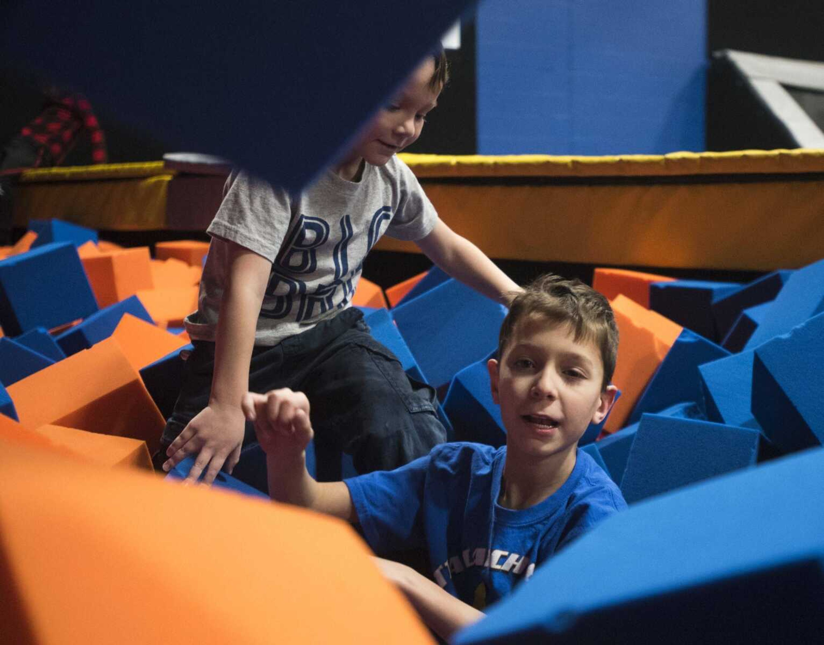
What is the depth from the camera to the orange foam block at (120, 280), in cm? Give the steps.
Edge pixels: (85, 271), (152, 272)
Physical span across the line of sight ≈ 17.5 cm
Apparent span = sqrt((152 - 85)^2 + (272 - 271)^2) = 67 px
Focal length ≈ 850 px
Depth = focal length * physical span / apparent span = 850 * 17.5 / 67 = 222.0 cm
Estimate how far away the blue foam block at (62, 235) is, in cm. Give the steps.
Edge pixels: (35, 233), (96, 231)
Physical span across the line of sight ≈ 20.9 cm
Apparent span = sqrt((96 - 35)^2 + (233 - 231)^2) = 61 px
Depth = focal length * physical span / apparent span = 850 * 20.9 / 61 = 291.2 cm
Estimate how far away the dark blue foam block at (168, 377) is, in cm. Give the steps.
Edge pixels: (140, 375), (192, 346)
Physical span across the line of sight ≈ 9.2 cm
Apparent span = sqrt((192 - 140)^2 + (375 - 346)^2) = 60 px
Depth = focal length * physical span / apparent span = 850 * 9.2 / 60 = 130.3 cm
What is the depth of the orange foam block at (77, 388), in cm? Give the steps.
Edge pixels: (19, 421), (133, 366)
Physical span across the line of sight ≈ 17.3 cm
Apparent span = sqrt((133 - 19)^2 + (421 - 366)^2) = 127 px
Depth = focal length * physical span / apparent span = 850 * 17.3 / 127 = 115.8 cm
